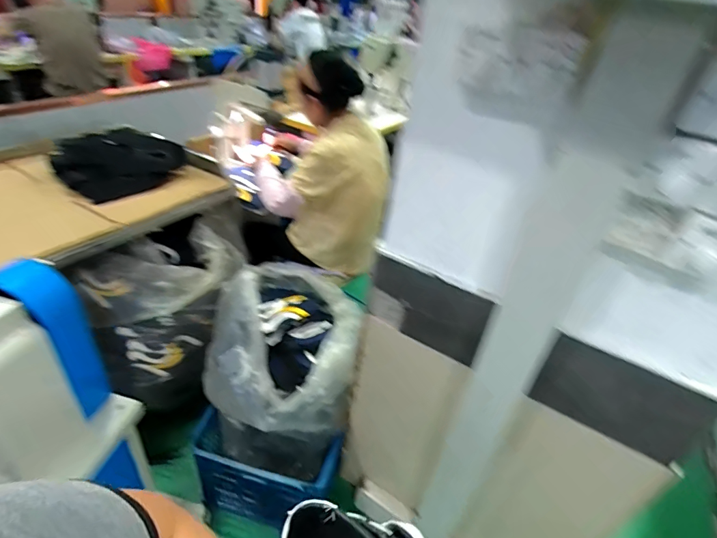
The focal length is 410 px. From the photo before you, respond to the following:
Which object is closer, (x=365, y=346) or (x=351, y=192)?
(x=365, y=346)

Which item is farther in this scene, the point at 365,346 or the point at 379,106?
the point at 379,106

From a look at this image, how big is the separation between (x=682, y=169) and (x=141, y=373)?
1450mm

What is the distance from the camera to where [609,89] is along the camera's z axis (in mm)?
558

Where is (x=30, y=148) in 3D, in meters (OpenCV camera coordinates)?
(-1.082, -0.398, 1.363)

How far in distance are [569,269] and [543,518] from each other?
697 mm

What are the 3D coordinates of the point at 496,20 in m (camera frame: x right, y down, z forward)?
(0.195, -0.351, 0.585)

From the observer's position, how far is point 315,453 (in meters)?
1.360

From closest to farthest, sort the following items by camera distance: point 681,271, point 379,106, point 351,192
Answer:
point 681,271
point 351,192
point 379,106

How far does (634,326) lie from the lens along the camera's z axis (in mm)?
693

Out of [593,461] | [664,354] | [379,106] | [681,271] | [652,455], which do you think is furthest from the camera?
[379,106]

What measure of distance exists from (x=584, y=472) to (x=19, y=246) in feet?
5.330

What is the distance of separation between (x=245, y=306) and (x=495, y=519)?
2.986ft

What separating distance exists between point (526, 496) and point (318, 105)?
1.335 m

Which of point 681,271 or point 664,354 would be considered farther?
point 664,354

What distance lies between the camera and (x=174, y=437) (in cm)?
156.9

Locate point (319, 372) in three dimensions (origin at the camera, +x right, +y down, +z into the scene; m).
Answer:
(-0.110, 0.289, 1.155)

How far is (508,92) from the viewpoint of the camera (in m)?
0.619

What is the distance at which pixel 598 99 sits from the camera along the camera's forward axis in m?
0.572

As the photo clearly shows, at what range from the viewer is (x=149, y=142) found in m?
1.367

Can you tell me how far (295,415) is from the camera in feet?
3.711

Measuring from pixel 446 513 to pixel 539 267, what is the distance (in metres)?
0.798

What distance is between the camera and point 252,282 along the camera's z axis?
4.116 feet
